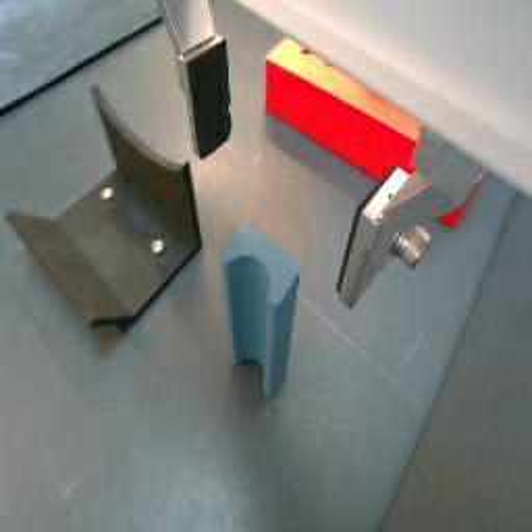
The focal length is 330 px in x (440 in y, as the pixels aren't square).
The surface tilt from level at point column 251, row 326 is 90 degrees.
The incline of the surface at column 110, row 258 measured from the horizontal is 1 degree.
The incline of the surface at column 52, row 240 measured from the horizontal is 51 degrees.
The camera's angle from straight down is 36 degrees.
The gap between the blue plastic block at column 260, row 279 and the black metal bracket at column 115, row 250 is 7.5cm.
